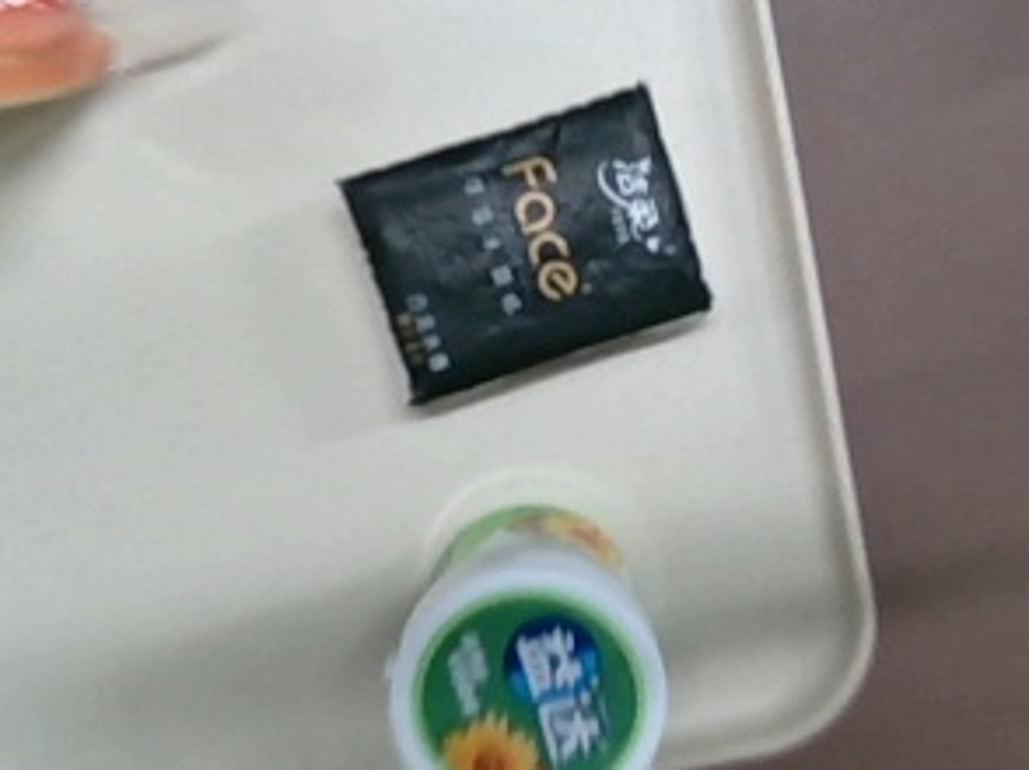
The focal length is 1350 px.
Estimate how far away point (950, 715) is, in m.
0.353
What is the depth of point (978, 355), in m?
0.339
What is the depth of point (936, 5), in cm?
32.6
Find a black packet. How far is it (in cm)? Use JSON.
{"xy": [533, 243], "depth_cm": 30.2}
